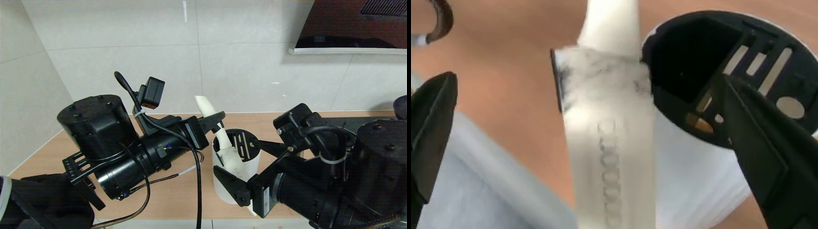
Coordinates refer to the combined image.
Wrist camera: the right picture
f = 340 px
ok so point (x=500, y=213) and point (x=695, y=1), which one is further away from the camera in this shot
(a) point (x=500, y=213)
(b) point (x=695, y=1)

(a) point (x=500, y=213)

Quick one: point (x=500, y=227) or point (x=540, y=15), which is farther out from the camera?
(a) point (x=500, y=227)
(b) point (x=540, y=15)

(a) point (x=500, y=227)

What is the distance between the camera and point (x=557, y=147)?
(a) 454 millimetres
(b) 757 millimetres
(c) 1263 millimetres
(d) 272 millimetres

(a) 454 millimetres

